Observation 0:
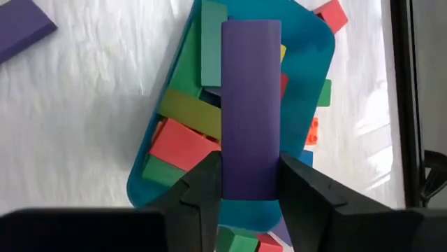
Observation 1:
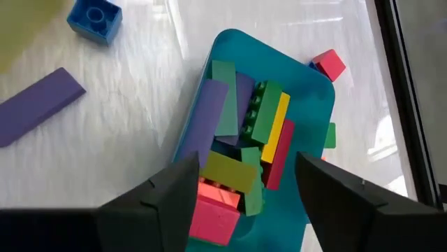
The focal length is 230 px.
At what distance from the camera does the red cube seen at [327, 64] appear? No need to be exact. about 26 cm
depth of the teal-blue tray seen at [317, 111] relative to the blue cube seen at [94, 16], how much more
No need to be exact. about 3 cm
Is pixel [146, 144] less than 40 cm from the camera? yes
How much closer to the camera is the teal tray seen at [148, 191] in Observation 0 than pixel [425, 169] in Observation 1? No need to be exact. 17 cm
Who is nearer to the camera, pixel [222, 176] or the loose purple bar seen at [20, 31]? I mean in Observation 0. pixel [222, 176]
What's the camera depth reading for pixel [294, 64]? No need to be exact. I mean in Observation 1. about 21 cm
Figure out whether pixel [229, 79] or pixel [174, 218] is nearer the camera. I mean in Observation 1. pixel [174, 218]
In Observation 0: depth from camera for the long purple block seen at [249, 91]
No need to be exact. about 9 cm
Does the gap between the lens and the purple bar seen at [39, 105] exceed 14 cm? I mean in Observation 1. yes
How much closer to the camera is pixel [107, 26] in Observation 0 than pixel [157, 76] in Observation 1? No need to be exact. 3 cm
